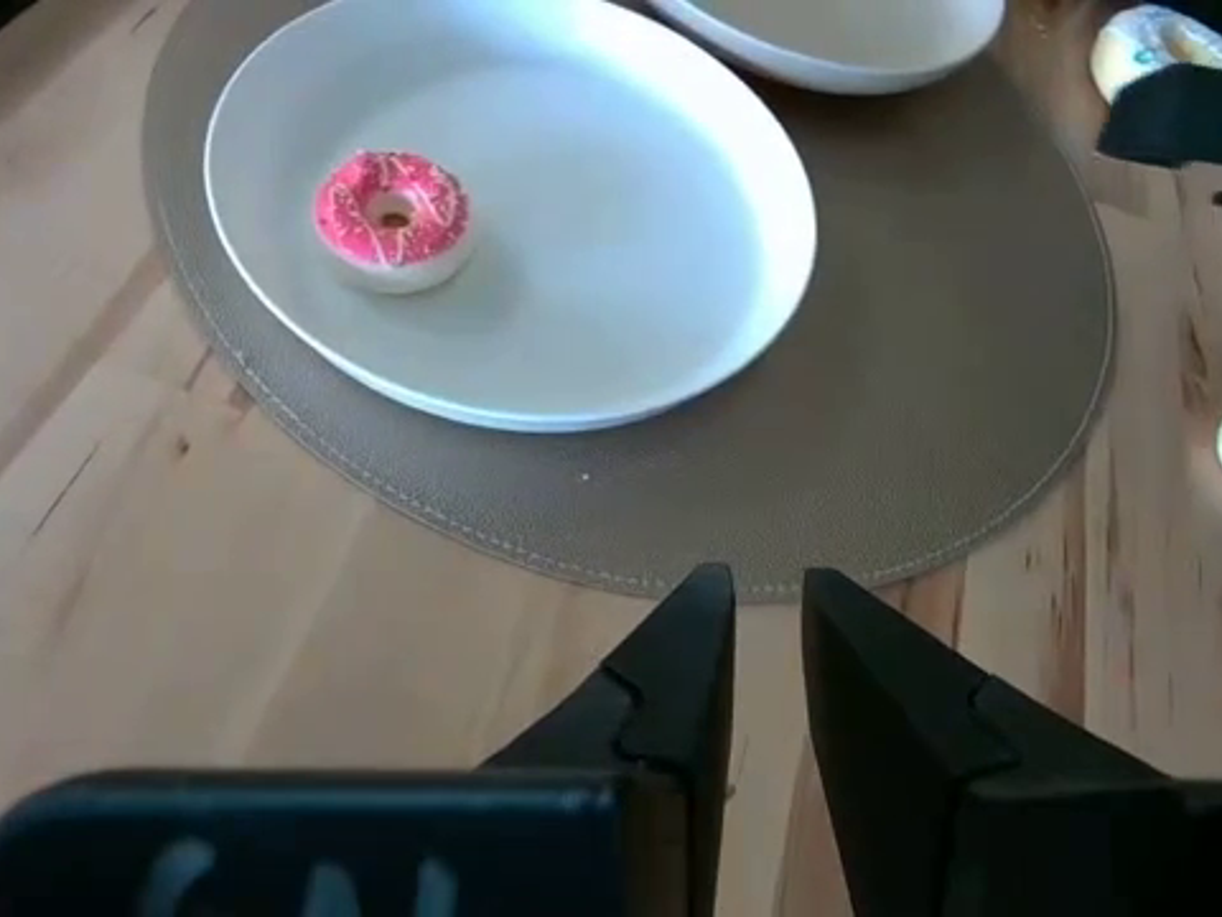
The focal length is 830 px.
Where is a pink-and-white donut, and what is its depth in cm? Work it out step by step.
Pixel: (393, 202)
Edges: (316, 221), (469, 221)
Size in the image = 469 - 316 = 153 px
Real size: about 4.6 cm
Depth = focal length * real size / size in the image = 830 * 4.6 / 153 = 25.0 cm
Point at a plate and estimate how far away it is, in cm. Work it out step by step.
Pixel: (627, 291)
Edges: (212, 216), (813, 216)
Size in the image = 813 - 212 = 601 px
Real size: about 19.7 cm
Depth = focal length * real size / size in the image = 830 * 19.7 / 601 = 27.2 cm
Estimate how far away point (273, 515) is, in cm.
23.1
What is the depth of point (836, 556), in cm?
26.9
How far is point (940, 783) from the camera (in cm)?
6.3
